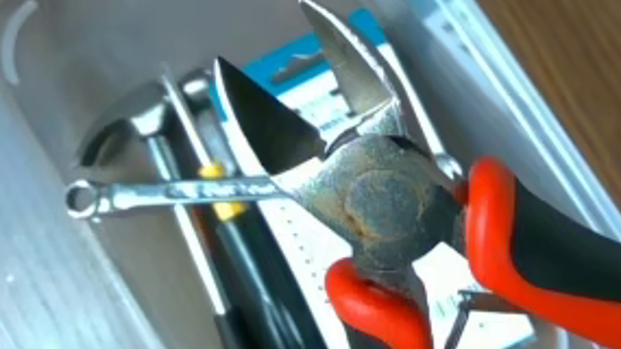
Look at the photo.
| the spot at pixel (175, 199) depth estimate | 29.7 centimetres |
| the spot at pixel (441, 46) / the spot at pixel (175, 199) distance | 12.5 centimetres |
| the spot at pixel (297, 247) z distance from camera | 28.6 centimetres |
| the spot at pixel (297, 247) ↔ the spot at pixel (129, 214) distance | 8.2 centimetres |
